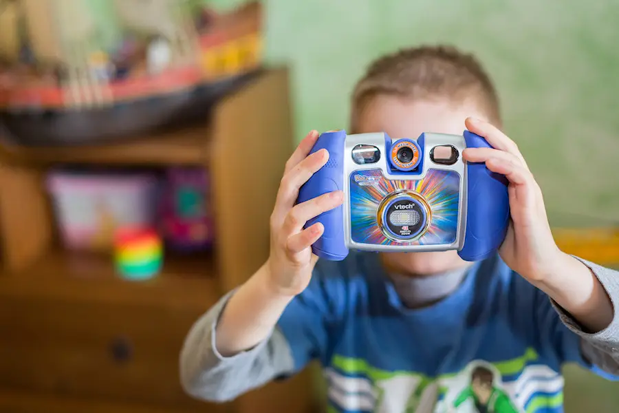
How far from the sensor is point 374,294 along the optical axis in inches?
22.5

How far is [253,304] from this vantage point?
0.49 m

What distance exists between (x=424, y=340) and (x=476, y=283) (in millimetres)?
71

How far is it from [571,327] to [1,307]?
32.8 inches

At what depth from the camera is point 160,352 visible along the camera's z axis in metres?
0.90

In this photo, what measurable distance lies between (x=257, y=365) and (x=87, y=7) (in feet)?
2.37

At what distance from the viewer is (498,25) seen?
0.85m

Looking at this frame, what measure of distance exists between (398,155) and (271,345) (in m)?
0.24

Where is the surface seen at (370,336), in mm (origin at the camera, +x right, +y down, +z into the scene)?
(56, 120, 562)

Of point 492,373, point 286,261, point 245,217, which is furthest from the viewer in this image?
point 245,217

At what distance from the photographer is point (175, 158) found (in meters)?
0.82

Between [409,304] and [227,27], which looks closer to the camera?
[409,304]

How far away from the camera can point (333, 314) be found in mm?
585

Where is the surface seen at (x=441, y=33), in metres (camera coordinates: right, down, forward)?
(0.18, -0.24, 0.84)

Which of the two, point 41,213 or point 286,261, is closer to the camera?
point 286,261

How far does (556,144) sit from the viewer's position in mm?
867

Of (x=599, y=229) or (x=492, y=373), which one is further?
(x=599, y=229)

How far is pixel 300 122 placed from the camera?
101 cm

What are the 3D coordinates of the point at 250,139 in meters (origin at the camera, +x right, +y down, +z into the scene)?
(-0.08, -0.10, 0.87)

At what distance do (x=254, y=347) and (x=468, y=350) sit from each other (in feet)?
0.61

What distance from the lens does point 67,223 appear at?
99cm

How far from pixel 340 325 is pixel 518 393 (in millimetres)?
167

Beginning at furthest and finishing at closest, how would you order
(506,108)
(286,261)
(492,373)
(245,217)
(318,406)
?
(318,406), (245,217), (506,108), (492,373), (286,261)
